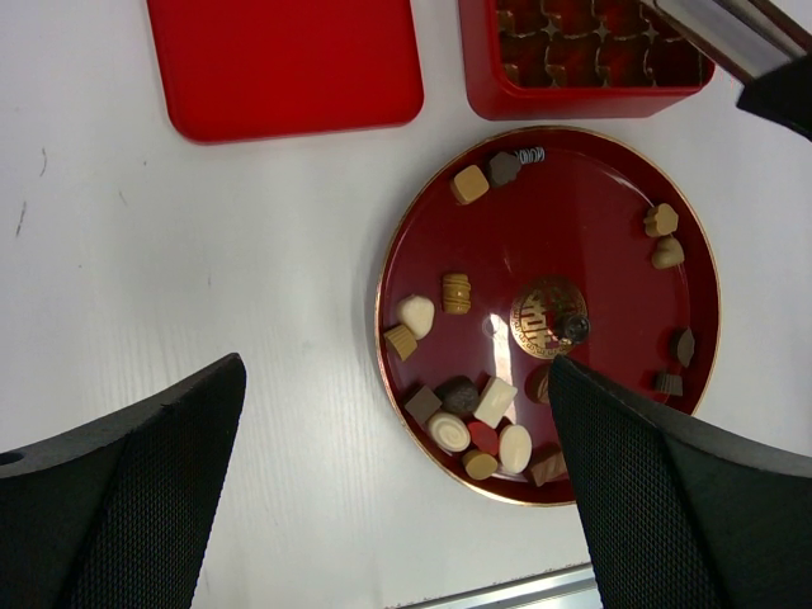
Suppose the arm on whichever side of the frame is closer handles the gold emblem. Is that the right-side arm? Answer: yes
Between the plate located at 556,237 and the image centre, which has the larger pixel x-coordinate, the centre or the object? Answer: the object
